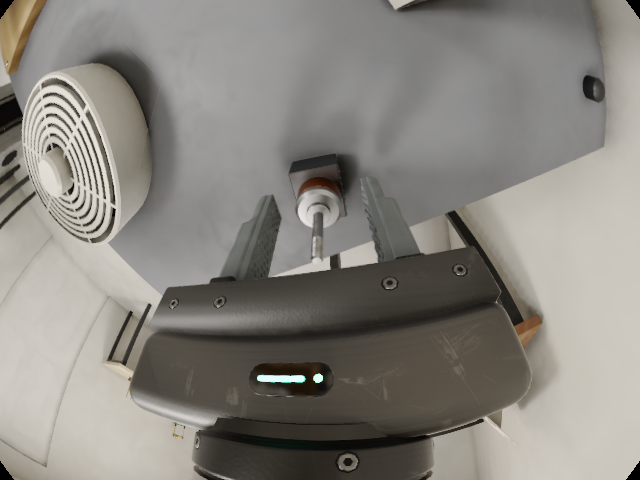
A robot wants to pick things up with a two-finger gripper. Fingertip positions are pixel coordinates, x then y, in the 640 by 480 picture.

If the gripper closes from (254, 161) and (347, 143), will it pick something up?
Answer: No

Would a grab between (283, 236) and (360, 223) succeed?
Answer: Yes

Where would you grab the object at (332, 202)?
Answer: [[292, 220], [344, 222]]

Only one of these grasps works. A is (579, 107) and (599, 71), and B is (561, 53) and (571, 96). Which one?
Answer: A

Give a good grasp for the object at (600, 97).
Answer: [[583, 57], [594, 117]]

